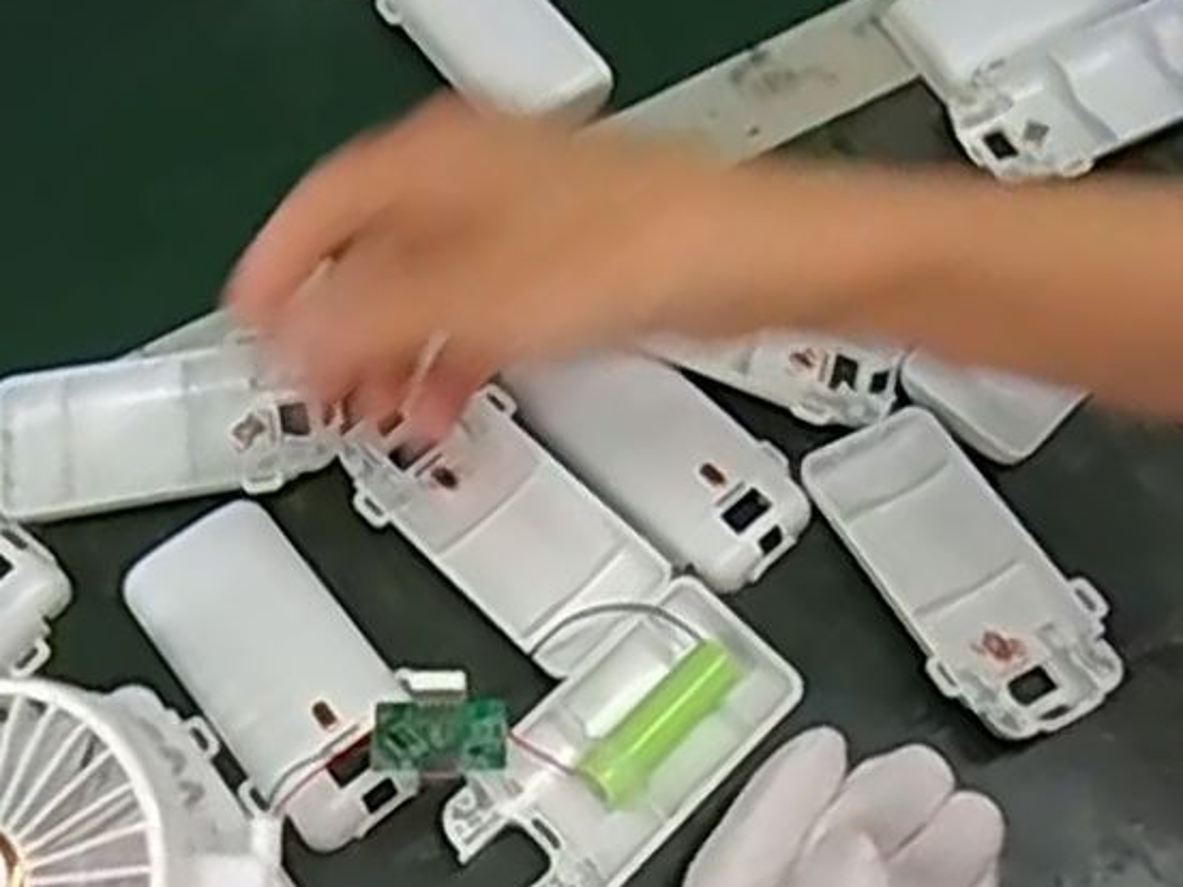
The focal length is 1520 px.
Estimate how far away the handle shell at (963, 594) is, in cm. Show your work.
Edge pixels: (831, 443), (1085, 717)
Actual size ≈ 10.2 cm
Apparent size = sqrt((1085 - 831)^2 + (717 - 443)^2) = 374 px
Distance from the camera = focal length * actual size / apparent size = 1520 * 10.2 / 374 = 41.5 cm
